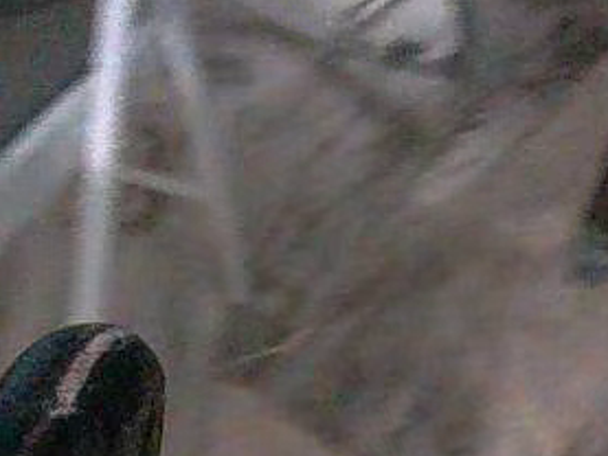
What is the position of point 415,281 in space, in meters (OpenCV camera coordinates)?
(0.126, 0.061, 0.995)

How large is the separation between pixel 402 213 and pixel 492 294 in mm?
160

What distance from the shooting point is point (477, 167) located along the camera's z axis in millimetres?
1138

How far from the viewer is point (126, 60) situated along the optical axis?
576 mm

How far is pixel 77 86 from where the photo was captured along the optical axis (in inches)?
23.14

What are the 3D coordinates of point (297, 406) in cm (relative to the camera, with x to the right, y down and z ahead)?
(-0.6, 17.8, 87.5)

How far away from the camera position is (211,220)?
838mm

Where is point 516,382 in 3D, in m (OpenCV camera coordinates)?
(0.220, 0.159, 0.893)

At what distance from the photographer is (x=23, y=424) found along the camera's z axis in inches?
2.97

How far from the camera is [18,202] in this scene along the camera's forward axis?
0.561 m

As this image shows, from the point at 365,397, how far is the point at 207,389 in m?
0.158

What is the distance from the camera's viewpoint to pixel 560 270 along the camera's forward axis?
1.004 metres

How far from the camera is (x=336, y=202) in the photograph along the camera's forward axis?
3.574 feet

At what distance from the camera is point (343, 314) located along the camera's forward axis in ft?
3.149
